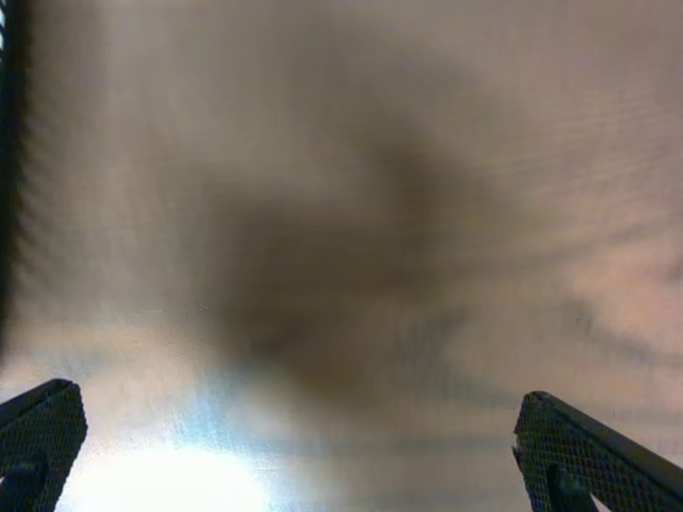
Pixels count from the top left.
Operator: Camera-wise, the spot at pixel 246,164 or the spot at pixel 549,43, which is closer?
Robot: the spot at pixel 246,164
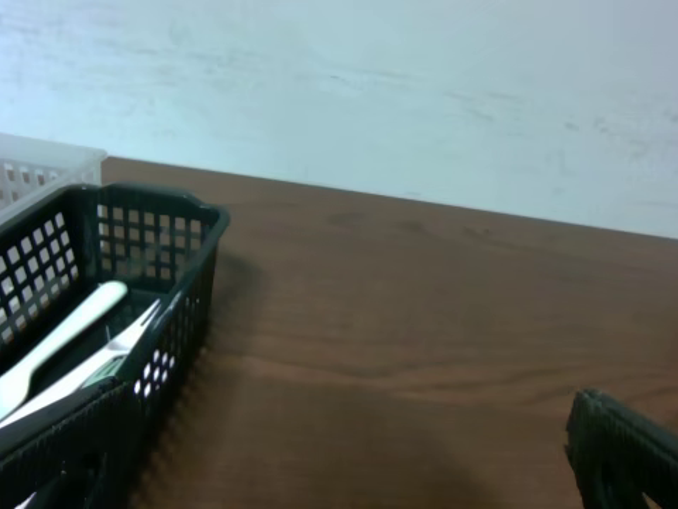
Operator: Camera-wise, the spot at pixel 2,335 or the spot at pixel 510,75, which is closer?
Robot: the spot at pixel 2,335
